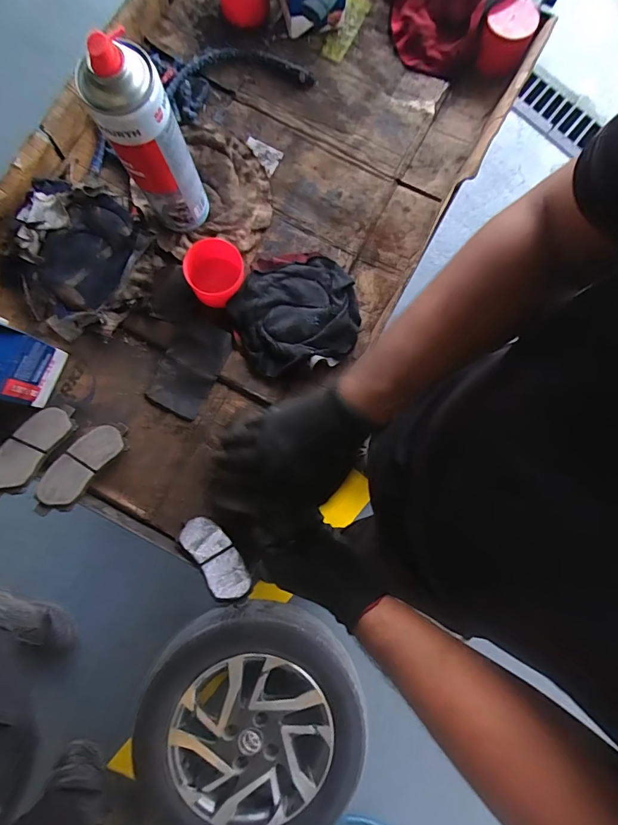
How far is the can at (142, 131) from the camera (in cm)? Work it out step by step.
Endpoints: (90, 33), (200, 226)
Real span ≈ 22.4 cm
Span in pixels = √((200 - 90)² + (226 - 33)²) = 222 px
Focal length ≈ 430 px
Distance = focal length × real span / span in pixels = 430 × 22.4 / 222 = 43.4 cm
